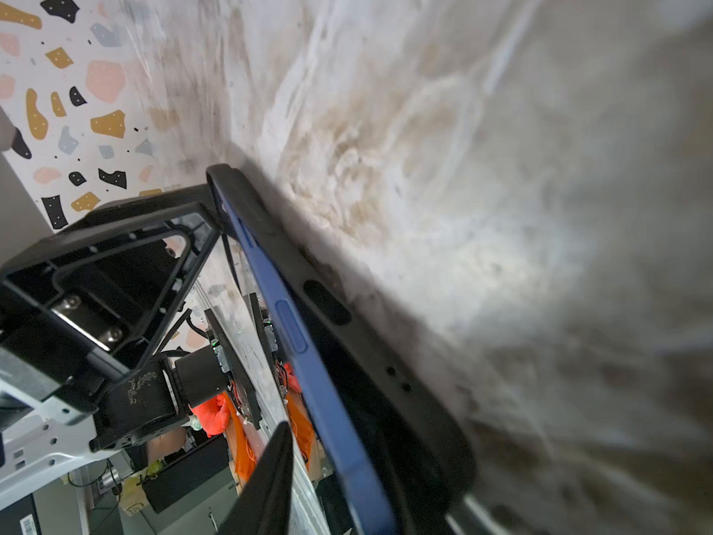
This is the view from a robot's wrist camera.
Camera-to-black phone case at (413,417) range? 0.07m
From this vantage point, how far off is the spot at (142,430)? 0.32m
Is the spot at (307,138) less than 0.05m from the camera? no
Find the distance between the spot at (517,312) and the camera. 0.05m
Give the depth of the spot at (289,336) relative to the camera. 0.08m
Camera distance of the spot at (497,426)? 0.06m
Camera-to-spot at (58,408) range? 0.12m
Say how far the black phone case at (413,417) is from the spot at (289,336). 0.03m
